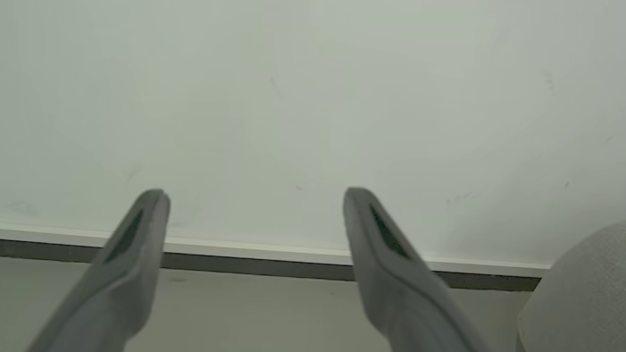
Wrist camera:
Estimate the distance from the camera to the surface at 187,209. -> 73.5 cm
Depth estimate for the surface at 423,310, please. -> 7.6 cm
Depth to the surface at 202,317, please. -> 71.6 cm
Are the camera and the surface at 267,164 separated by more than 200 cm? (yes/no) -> no
